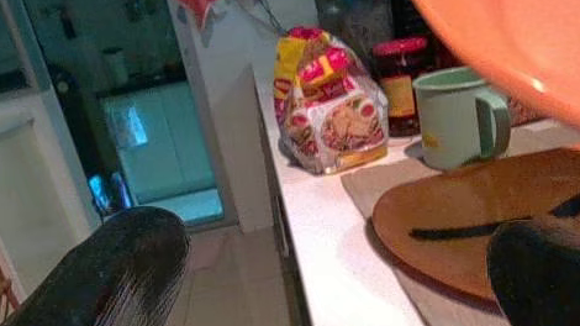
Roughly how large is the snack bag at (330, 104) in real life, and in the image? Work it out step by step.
Real size ≈ 14.2 cm
Edges: (327, 34), (333, 172)
Size in pixels = √((333 - 327)² + (172 - 34)²) = 138 px
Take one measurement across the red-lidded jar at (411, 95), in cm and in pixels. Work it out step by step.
Real size ≈ 10.4 cm
Edges: (400, 40), (418, 131)
Size in pixels = √((418 - 400)² + (131 - 40)²) = 93 px
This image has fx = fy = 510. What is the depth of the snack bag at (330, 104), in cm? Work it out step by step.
Depth = focal length · real size / size in pixels = 510 · 14.2 / 138 = 52.5 cm
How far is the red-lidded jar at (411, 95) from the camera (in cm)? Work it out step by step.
Depth = focal length · real size / size in pixels = 510 · 10.4 / 93 = 57.0 cm
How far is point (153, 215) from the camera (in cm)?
9.1
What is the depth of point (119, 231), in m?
0.082
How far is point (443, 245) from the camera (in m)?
0.313
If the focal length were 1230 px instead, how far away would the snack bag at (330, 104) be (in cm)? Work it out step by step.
Depth = focal length · real size / size in pixels = 1230 · 14.2 / 138 = 126.6 cm
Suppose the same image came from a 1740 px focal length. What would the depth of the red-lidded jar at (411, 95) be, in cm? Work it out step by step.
Depth = focal length · real size / size in pixels = 1740 · 10.4 / 93 = 194.6 cm
